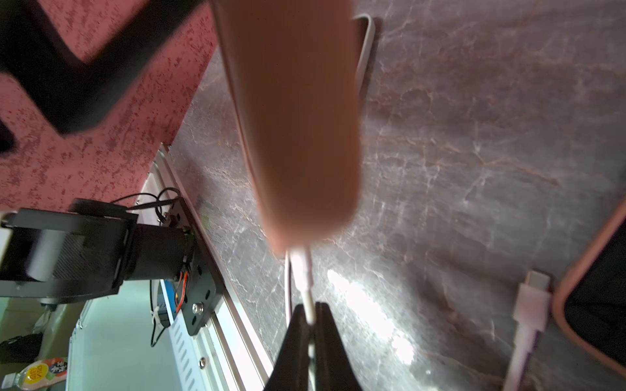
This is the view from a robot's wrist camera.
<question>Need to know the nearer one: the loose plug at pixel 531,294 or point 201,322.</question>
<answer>The loose plug at pixel 531,294 is closest.</answer>
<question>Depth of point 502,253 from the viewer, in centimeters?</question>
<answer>Close to 11.4 centimeters.</answer>
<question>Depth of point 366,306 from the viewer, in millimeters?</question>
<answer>About 149 millimeters from the camera.</answer>
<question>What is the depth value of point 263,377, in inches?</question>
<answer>Looks like 7.4 inches.</answer>
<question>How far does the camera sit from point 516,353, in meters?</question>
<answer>It's 0.103 meters away.</answer>
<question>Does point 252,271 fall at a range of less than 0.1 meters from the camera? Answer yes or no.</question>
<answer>No.</answer>
